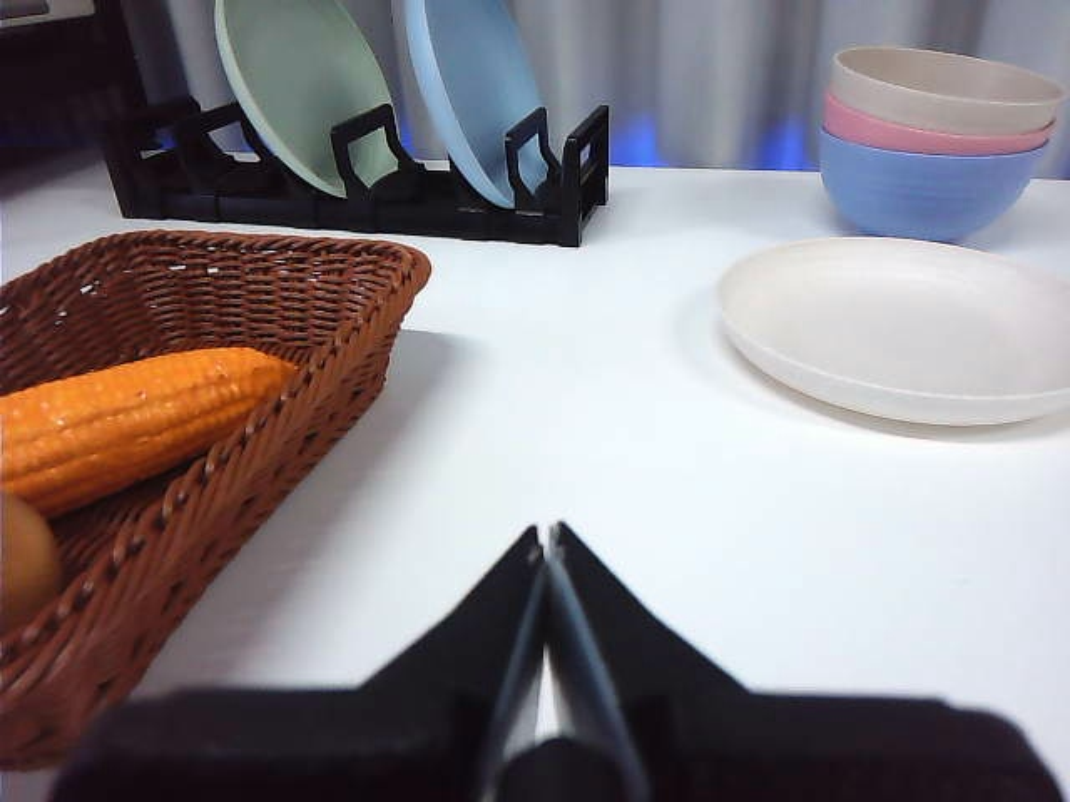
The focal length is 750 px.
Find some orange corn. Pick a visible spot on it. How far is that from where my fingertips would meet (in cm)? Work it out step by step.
Where the fingertips would meet: pixel (554, 579), depth ≈ 12.3 cm
Orange corn: pixel (87, 435), depth ≈ 27.7 cm
Ahead = object depth - fingertip depth = 27.7 - 12.3 = 15.4 cm
Right of the fingertips ≈ -16.9 cm
Down from the fingertips ≈ -1.6 cm
Distance = sqrt(ahead^2 + right^2 + down^2) = sqrt(15.4^2 + (-16.9)^2 + (-1.6)^2) = 22.9 cm
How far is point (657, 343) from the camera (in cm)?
43.8
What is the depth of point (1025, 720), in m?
0.223
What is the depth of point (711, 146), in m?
0.742
